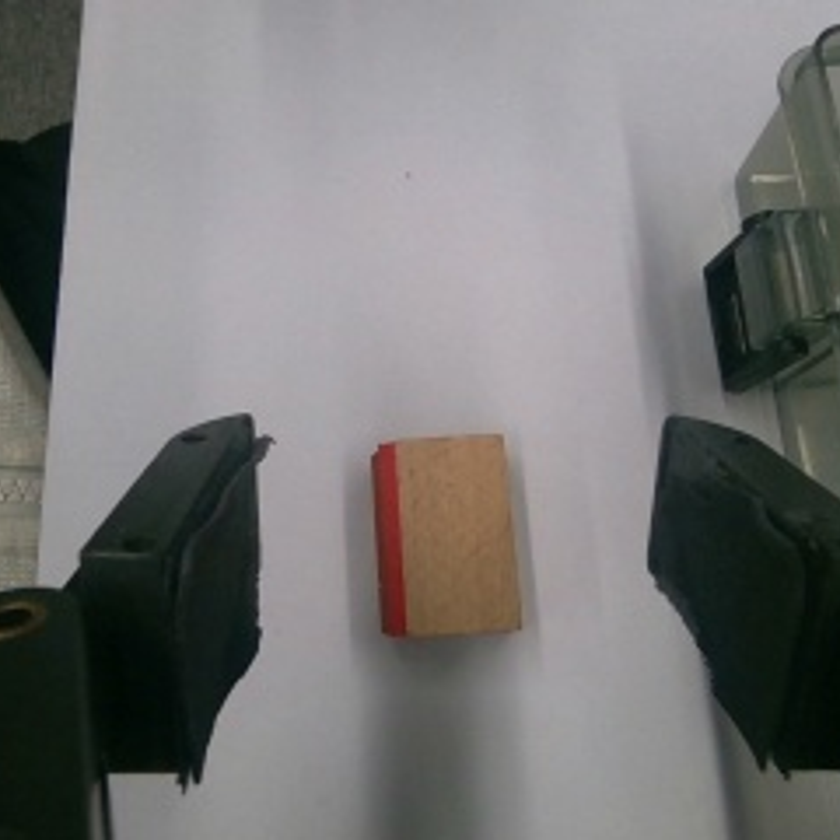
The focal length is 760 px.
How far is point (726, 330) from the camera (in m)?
0.15
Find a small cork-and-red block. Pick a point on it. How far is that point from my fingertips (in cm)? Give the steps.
Where the fingertips would meet: pixel (454, 464), depth ≈ 11.2 cm
Small cork-and-red block: pixel (449, 533), depth ≈ 13.6 cm
Forward = object depth - fingertip depth = 13.6 - 11.2 = 2.4 cm
Right of the fingertips ≈ 0.1 cm
Down from the fingertips ≈ 1.4 cm
Straight-line distance = sqrt(forward^2 + right^2 + down^2) = sqrt(2.4^2 + 0.1^2 + 1.4^2) = 2.8 cm
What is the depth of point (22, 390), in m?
0.19
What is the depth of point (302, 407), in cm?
16.0
